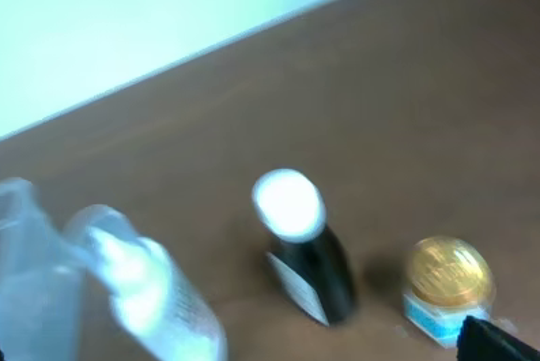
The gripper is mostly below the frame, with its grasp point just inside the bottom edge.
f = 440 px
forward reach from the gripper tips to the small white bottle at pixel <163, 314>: 11.1 cm.
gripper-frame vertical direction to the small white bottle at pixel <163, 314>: Down.
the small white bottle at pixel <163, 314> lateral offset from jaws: 2.6 cm left.
